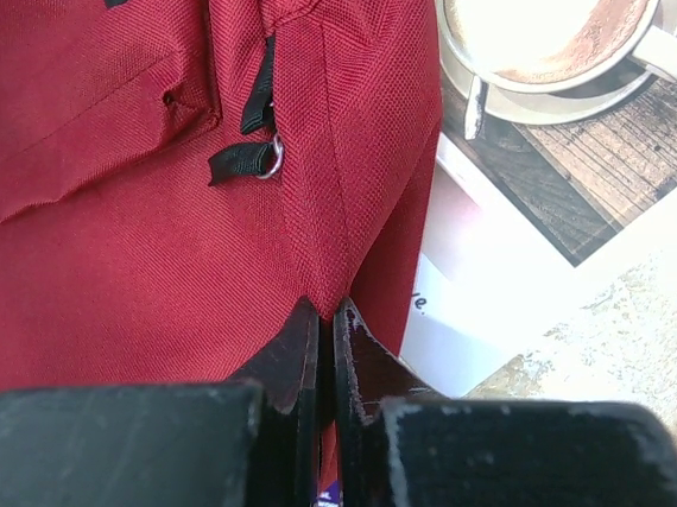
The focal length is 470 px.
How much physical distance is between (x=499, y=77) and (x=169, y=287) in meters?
0.143

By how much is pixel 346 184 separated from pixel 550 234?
0.242 feet

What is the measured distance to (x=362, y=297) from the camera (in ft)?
0.484

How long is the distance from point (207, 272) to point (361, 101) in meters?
0.086

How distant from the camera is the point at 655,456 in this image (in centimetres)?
3.1

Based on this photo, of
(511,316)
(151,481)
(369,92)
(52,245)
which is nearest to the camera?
(151,481)

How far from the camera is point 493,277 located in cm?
16.3

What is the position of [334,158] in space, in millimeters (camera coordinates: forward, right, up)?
(135, -1, 27)

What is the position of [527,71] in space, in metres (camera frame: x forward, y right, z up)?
(0.153, 0.062, 0.060)

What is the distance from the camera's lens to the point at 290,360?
0.303 feet

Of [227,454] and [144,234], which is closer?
[227,454]

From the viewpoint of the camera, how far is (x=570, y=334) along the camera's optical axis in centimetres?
20.0

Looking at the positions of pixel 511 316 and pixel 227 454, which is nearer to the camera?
pixel 227 454

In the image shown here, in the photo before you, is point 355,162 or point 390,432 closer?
point 390,432

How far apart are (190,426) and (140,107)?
15.8cm

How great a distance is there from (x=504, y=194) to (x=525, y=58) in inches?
1.75

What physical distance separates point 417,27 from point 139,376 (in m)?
0.167

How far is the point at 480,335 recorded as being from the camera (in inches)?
6.51

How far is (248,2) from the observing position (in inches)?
5.88

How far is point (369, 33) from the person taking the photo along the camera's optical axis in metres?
0.137

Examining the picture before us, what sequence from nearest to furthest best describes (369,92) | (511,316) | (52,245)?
(369,92), (511,316), (52,245)

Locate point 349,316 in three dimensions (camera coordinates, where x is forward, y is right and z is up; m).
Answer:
(0.123, 0.003, -0.016)

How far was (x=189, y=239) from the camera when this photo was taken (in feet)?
0.580
